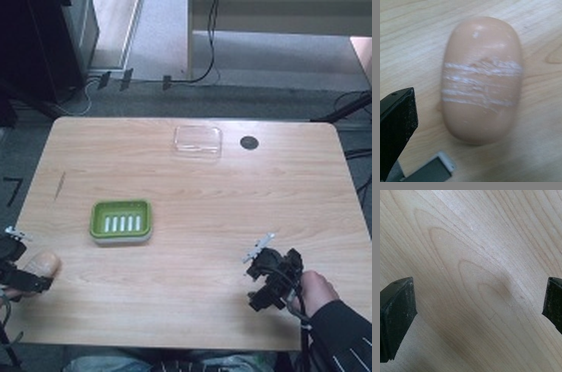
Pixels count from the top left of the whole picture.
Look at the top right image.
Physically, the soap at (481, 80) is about 0.088 m in length.
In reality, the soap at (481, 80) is 0.055 m wide.
